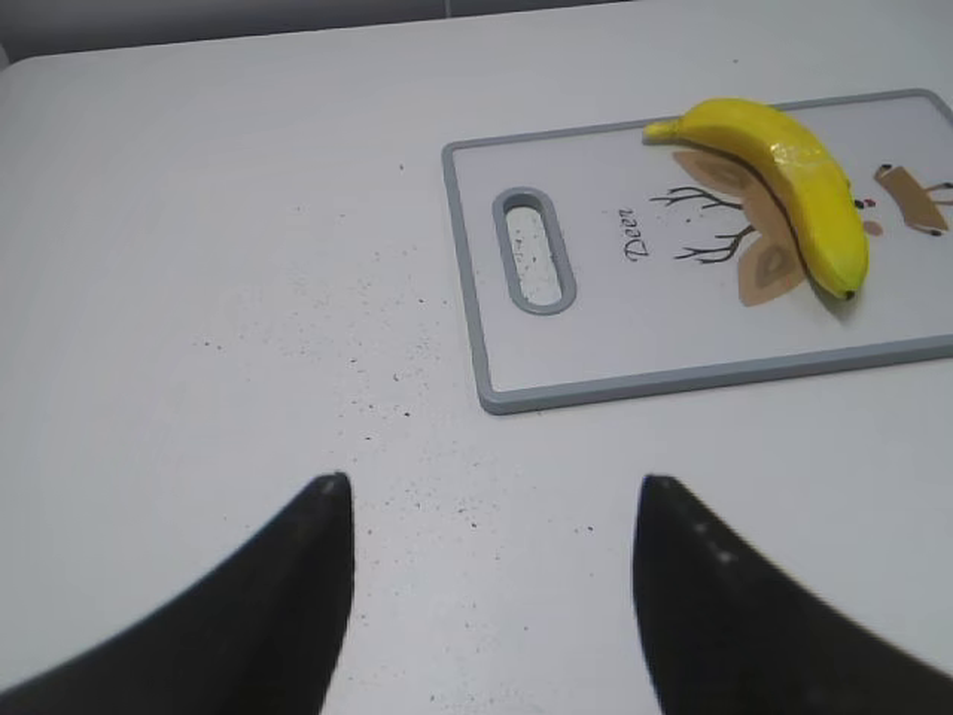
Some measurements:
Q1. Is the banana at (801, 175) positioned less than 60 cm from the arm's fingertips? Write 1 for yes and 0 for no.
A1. 1

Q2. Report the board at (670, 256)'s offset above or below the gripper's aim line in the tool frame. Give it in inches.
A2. You'd move 1.5 in down.

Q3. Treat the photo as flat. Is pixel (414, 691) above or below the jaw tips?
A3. Pixel (414, 691) appears below the jaw tips in the photo.

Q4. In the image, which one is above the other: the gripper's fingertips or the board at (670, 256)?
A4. The board at (670, 256) appears above the gripper's fingertips in the image.

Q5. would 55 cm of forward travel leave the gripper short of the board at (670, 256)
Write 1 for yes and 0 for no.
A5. 0

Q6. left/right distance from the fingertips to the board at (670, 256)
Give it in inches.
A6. About 4.4 in to the right, I think.

